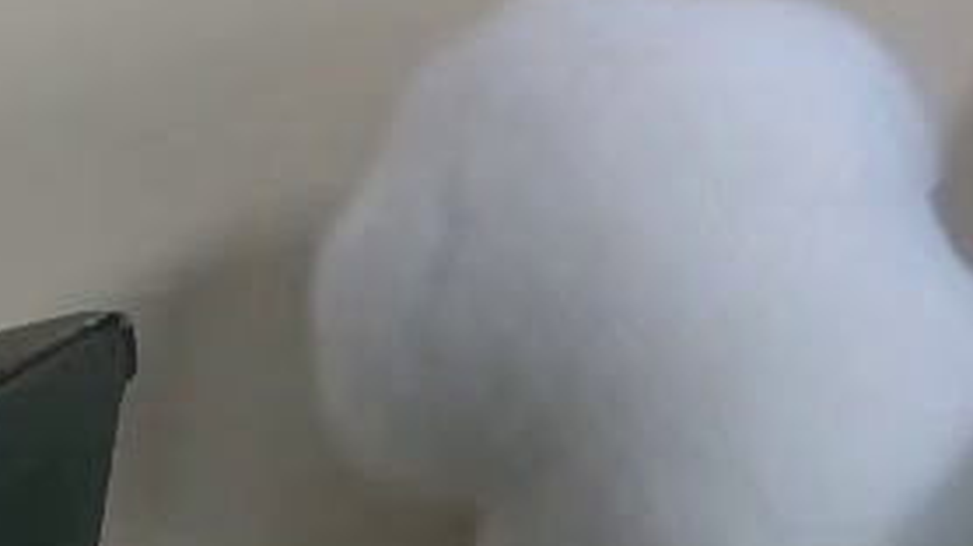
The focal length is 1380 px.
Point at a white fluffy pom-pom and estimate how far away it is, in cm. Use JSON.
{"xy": [705, 449], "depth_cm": 9.1}
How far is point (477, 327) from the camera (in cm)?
9.8
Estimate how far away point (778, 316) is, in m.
0.09
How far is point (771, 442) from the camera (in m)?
0.09
